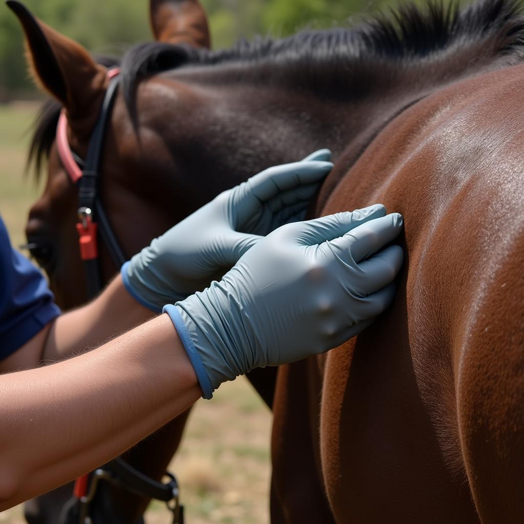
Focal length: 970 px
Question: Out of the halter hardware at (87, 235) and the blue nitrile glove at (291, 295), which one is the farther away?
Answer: halter hardware

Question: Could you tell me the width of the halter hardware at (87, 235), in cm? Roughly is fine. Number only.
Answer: 2

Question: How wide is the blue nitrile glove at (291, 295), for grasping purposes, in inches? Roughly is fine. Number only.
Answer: 4

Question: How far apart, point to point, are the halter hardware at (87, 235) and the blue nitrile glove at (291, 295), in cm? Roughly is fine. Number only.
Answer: 38

